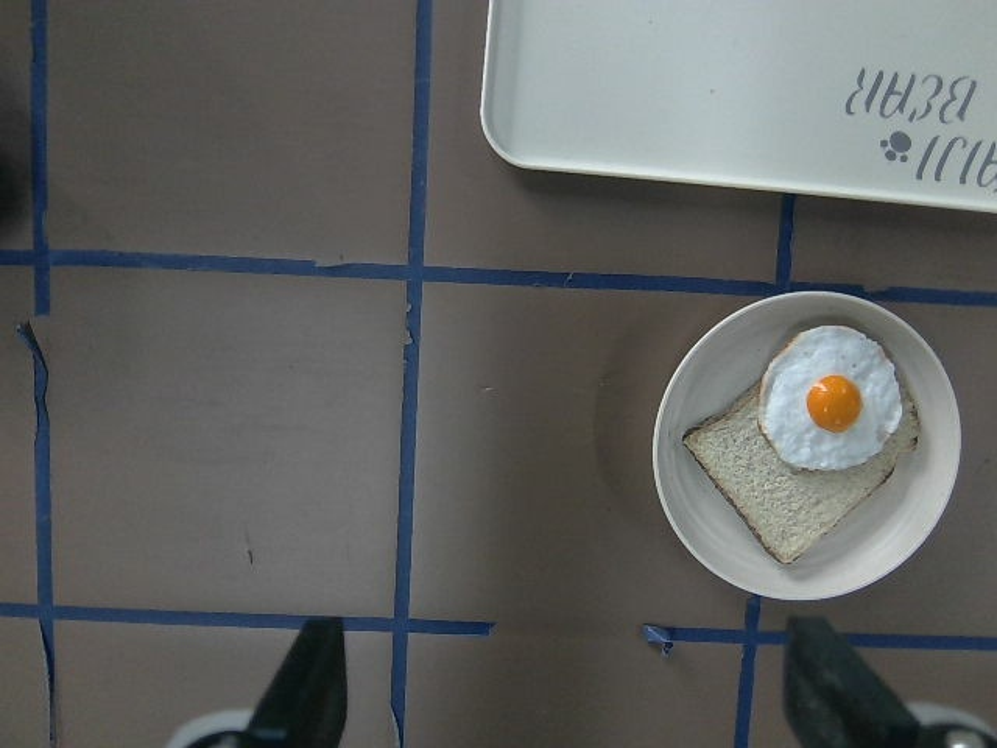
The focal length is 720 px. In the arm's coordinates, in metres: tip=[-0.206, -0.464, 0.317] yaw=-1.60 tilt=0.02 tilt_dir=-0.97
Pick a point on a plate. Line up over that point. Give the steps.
Plate: pixel (888, 529)
Where the gripper would land: (513, 416)
Error right in the image ≈ 0.248 m
Error up in the image ≈ -0.076 m
Image right, in the arm's axes = (cos(yaw), sin(yaw)) = (cos(-1.60), sin(-1.60)) = (-0.029, -1.000)
Image up, in the arm's axes = (-sin(yaw), cos(yaw)) = (1.000, -0.029)
Move = error right × image right + error up × image up = 0.248 × (-0.029, -1.000) + (-0.076) × (1.000, -0.029) = (-0.083, -0.246) m
Target = tip + move = (-0.206, -0.464) + (-0.083, -0.246) = (-0.289, -0.710) m
Length of the move = √((-0.083)² + (-0.246)²) = 0.260 m
Lined up before moving (within 0.02 m)? 0.260 ≥ 0.02, so no
